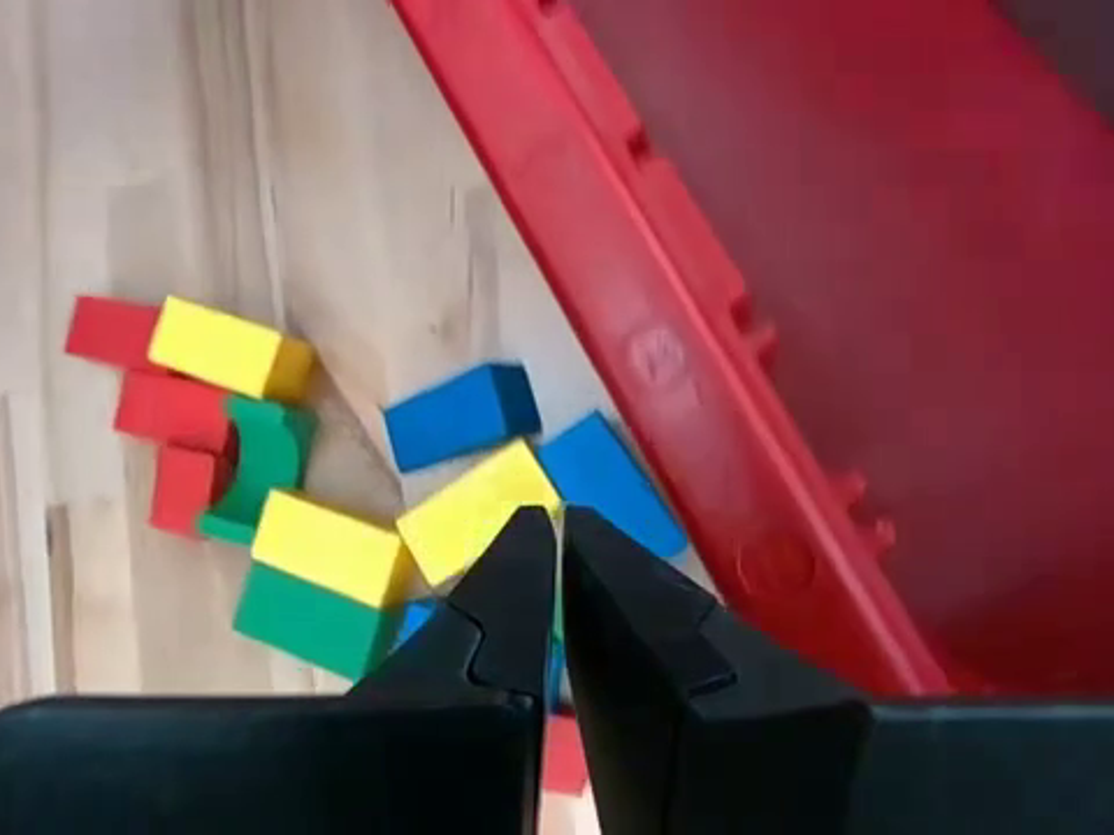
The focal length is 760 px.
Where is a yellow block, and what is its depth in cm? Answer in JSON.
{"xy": [481, 504], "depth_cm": 28.5}
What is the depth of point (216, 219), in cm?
36.9
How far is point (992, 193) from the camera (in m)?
0.272
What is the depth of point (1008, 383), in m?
0.264
